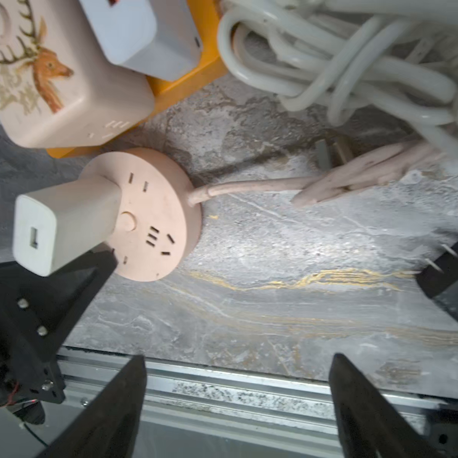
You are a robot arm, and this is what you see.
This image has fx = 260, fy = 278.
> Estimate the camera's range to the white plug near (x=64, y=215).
150 millimeters
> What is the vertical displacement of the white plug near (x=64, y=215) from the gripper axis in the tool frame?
up by 26 millimeters
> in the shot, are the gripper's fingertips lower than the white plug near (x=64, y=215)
yes
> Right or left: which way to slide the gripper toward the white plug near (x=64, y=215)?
left
